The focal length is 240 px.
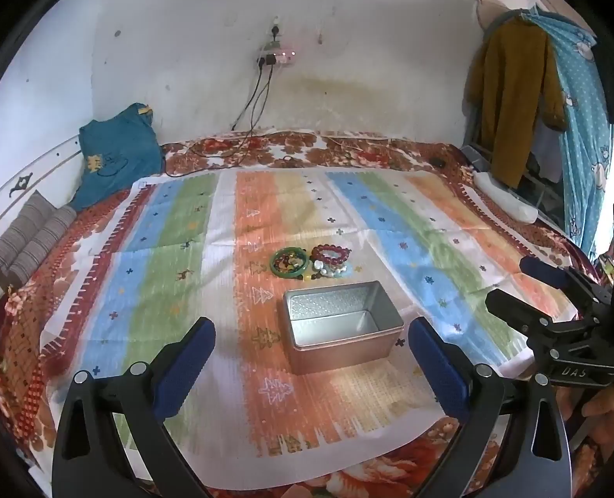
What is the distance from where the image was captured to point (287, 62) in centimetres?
79.8

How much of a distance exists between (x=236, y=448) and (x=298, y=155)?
0.96 m

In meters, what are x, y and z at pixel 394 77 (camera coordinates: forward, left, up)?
(0.924, -0.436, 0.874)

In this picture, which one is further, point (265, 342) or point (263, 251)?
point (263, 251)

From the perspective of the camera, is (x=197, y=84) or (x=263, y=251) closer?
(x=263, y=251)

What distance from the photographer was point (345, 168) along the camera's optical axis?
89.4 cm

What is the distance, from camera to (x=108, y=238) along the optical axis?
46.1cm

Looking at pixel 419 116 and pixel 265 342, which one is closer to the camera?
pixel 265 342

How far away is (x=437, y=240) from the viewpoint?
54.8cm

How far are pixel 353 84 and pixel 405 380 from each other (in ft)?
3.88

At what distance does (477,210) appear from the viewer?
0.76 meters

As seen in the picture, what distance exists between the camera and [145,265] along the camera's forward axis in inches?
15.79

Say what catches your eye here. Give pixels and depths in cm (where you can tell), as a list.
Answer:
- striped cloth (299, 214): 58.6 cm
- bracelets (311, 262)
- stained white wall (346, 55): 83.7 cm
- teal pillow (116, 149)
- mustard garment (509, 98)
- floral bedspread (346, 147): 100.4 cm

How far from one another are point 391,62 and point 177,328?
4.399ft

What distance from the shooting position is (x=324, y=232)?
0.53 metres

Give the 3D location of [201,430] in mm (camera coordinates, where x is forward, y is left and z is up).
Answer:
(191, 120, -203)

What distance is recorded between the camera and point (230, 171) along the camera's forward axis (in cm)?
77.0

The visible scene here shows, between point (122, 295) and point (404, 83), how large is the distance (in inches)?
55.20
